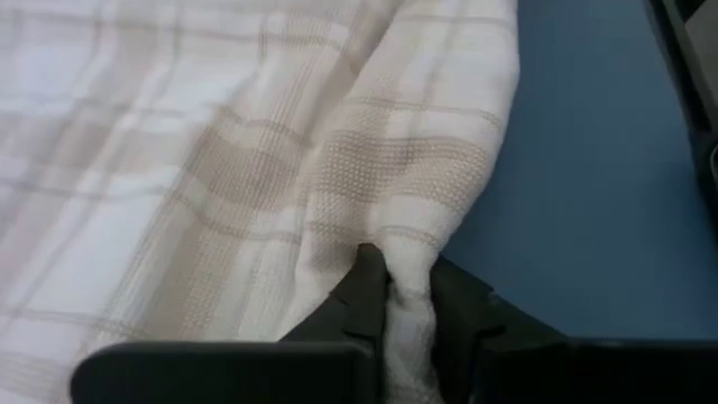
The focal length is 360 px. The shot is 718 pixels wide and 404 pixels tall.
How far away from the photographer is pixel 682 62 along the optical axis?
0.143 metres

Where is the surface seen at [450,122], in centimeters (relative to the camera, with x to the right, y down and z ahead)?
(2.7, -2.5, 11.0)

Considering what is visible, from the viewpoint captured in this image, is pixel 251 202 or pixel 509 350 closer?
pixel 509 350

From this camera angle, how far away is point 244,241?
0.404 ft

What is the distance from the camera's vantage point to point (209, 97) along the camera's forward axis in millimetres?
142

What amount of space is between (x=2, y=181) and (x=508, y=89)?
0.179 m

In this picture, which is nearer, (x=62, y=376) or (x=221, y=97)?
(x=62, y=376)

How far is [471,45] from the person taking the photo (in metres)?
0.124

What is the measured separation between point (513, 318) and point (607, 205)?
0.242ft

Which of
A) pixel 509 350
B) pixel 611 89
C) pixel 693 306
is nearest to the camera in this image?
pixel 509 350

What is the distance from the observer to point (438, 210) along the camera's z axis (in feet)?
0.321

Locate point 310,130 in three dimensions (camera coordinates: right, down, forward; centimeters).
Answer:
(-1.9, -2.8, 13.5)

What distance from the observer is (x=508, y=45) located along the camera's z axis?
0.399 ft

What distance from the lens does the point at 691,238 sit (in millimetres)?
110

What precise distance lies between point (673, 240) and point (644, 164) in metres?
0.027

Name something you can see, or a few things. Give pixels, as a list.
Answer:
- cloth [392, 303]

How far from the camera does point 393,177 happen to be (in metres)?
0.110

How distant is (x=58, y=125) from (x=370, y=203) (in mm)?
128
